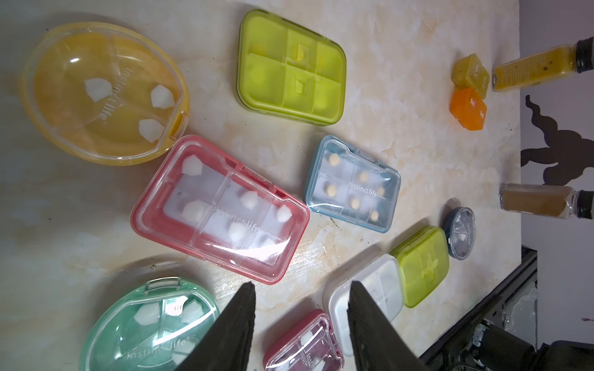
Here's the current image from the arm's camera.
Say how far the tool tip is from the yellow round pillbox at x=103, y=92. Give it in cm. Leave out the unit. -> 15.6
Q: in the tool frame, how should the end effector translate to align with the pink pillbox at x=221, y=209 in cm? Leave out the unit. Use signs: + is right and up. -> -5.4, 0.4
How far in front of the tool tip does the pink pillbox at x=221, y=209 sit along the gripper's axis, ignoring sideways offset in cm? Leave out the unit. -> 6.2
